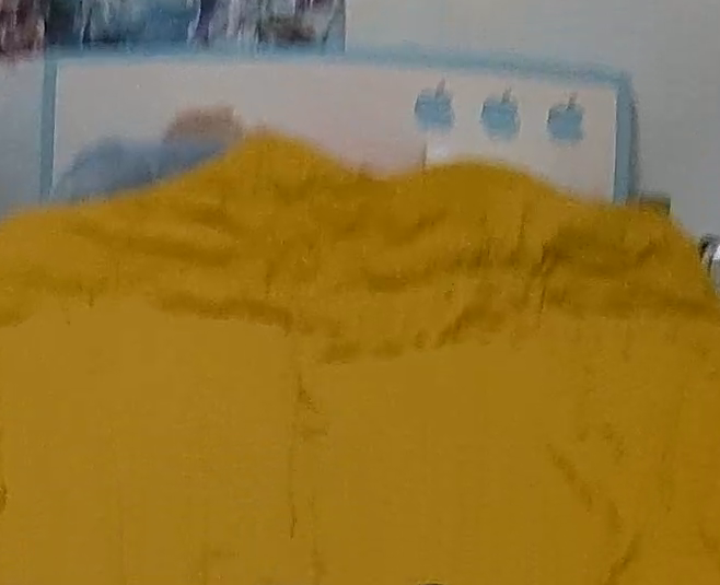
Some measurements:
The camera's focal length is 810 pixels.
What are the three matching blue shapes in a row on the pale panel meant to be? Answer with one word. Apples
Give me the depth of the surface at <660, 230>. The camera is 174 cm from the surface at <660, 230>.
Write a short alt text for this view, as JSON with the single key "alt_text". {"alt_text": "Rumpled mustard-yellow fabric in front of a blue-edged pale panel decorated with blue apples"}
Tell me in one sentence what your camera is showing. A wrinkled mustard-yellow cloth fills most of the view, and behind it is a pale panel with a blue border and three blue apple shapes, against a light wall.
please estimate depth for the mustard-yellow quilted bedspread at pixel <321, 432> That's 84 cm.
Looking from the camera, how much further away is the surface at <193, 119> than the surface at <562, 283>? The gap is 62 cm.
